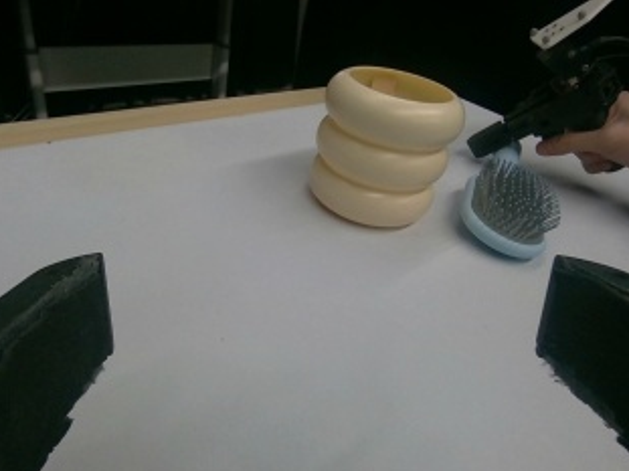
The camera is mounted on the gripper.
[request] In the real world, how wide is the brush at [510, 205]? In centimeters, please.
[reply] Roughly 7.1 centimeters.
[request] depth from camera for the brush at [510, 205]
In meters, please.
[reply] Depth: 0.335 meters.
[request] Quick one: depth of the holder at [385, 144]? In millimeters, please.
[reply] That's 297 millimeters.
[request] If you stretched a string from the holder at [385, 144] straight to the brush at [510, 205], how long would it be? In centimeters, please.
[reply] Just about 11.8 centimeters.
